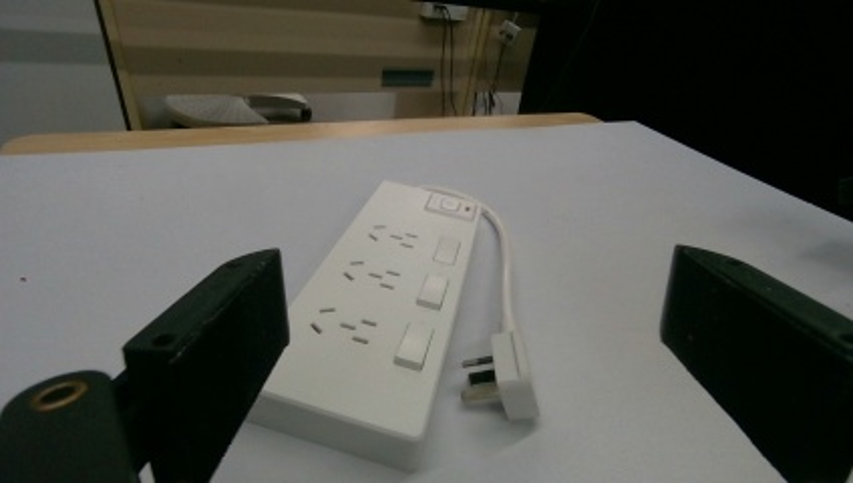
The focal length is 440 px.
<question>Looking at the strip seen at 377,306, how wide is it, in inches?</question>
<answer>3.3</answer>
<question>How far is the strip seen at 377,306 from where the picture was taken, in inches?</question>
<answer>9.4</answer>
